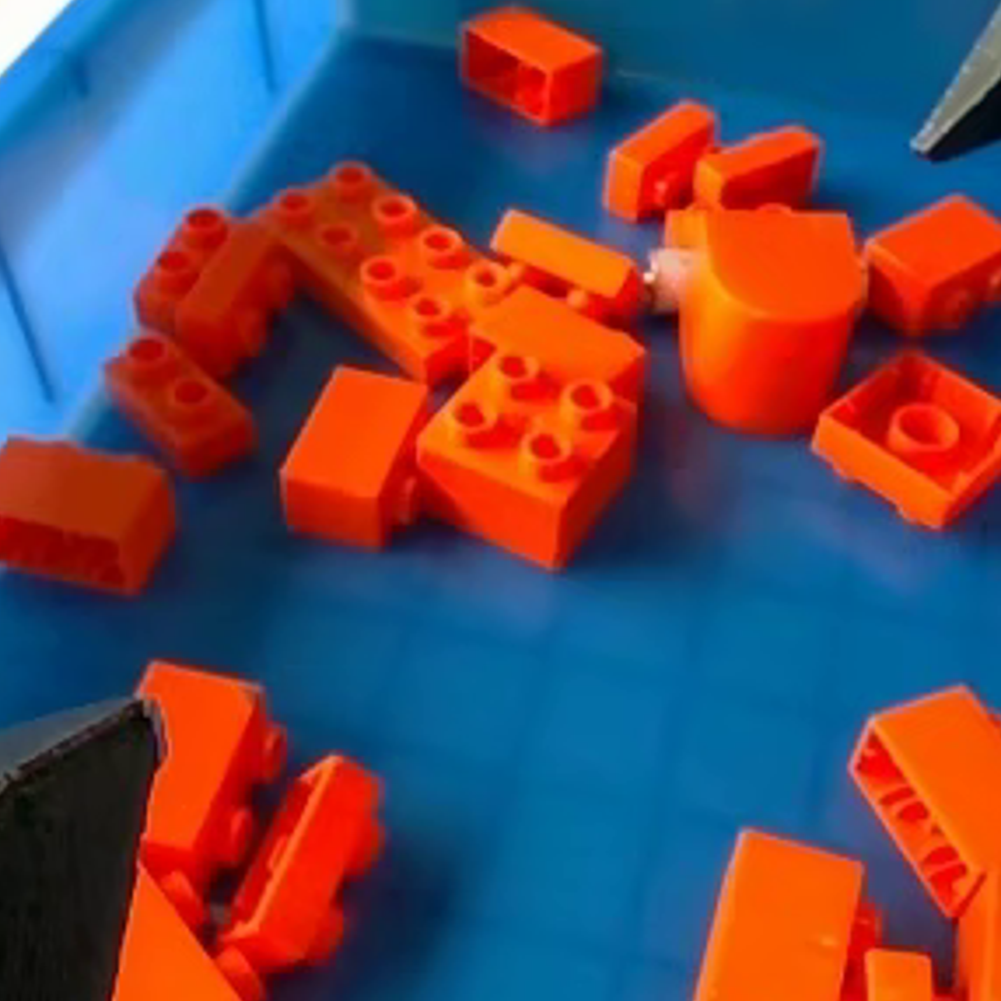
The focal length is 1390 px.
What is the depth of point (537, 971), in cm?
20.3
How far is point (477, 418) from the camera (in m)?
0.25
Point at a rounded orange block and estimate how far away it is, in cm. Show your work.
Pixel: (771, 302)
Opposite edges: (771, 211), (771, 435)
Span in pixels = 435 - 211 = 224 px
Physical span ~ 4.3 cm
Distance = focal length * physical span / span in pixels = 1390 * 4.3 / 224 = 26.7 cm
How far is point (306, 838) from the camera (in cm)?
19.7
